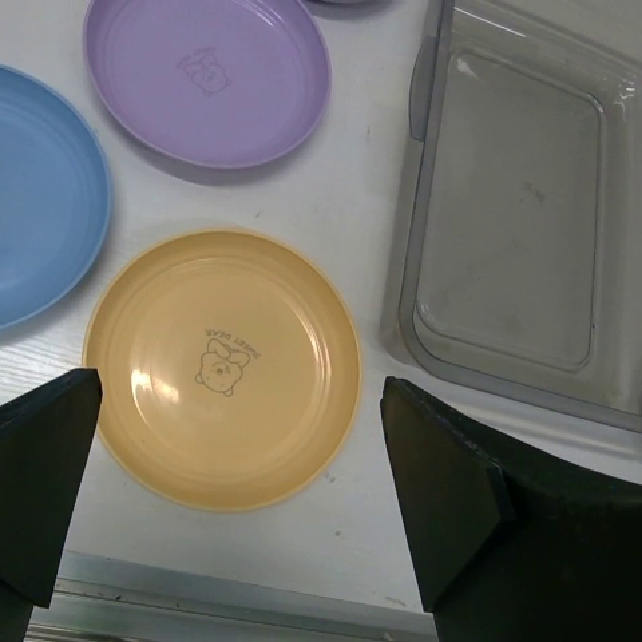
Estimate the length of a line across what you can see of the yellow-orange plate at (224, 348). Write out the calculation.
Physical size: about 19.9 cm
Edge pixels: (195, 233), (254, 508)
Size in pixels = sqrt((254 - 195)^2 + (508 - 233)^2) = 281 px
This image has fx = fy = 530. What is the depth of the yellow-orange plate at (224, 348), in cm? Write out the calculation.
Distance = focal length * physical size / size in pixels = 530 * 19.9 / 281 = 37.5 cm
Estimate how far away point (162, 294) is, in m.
0.38
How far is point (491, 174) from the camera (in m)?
0.49
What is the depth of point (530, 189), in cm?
49.4
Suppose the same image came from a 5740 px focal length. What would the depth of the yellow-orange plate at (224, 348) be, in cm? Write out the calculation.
Distance = focal length * physical size / size in pixels = 5740 * 19.9 / 281 = 406.5 cm
